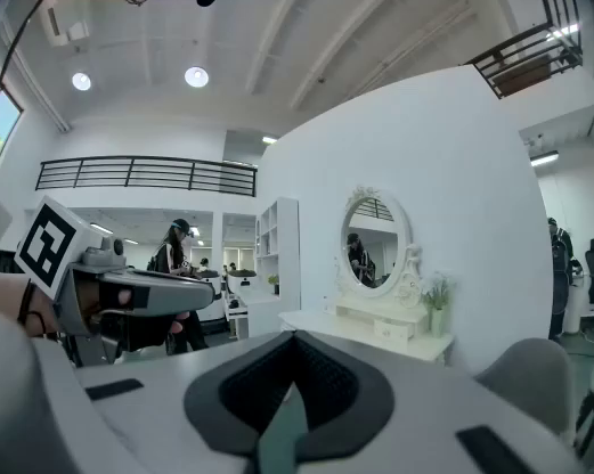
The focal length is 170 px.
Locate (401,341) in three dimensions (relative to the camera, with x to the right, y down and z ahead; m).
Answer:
(0.434, 0.424, 0.579)

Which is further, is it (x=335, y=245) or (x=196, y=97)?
(x=196, y=97)

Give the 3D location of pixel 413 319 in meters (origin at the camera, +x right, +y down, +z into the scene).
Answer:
(0.505, 0.353, 0.621)

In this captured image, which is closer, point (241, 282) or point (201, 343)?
point (201, 343)

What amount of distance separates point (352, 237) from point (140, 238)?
505.3 cm

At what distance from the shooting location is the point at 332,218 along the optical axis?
138.6cm

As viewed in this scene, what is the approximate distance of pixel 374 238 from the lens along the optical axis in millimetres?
1031

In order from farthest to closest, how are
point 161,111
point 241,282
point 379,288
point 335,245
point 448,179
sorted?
1. point 161,111
2. point 241,282
3. point 335,245
4. point 379,288
5. point 448,179

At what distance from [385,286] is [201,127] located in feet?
17.281

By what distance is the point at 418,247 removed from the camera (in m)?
0.756

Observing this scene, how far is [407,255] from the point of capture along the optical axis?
0.781m

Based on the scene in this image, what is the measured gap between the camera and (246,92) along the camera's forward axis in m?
3.736

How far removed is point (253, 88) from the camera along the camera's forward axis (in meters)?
3.645

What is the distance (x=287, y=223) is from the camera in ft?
6.100

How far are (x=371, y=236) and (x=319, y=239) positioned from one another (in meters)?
0.544

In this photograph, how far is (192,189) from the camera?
324.1 centimetres

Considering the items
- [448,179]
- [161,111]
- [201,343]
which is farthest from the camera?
[161,111]

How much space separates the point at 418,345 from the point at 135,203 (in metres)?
4.555

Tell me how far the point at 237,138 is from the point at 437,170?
5047mm

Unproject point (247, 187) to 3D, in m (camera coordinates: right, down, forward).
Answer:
(-1.110, -1.135, 3.781)

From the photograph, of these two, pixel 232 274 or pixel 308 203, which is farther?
pixel 232 274

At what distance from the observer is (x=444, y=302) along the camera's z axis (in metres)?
0.565

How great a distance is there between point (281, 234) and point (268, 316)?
867mm
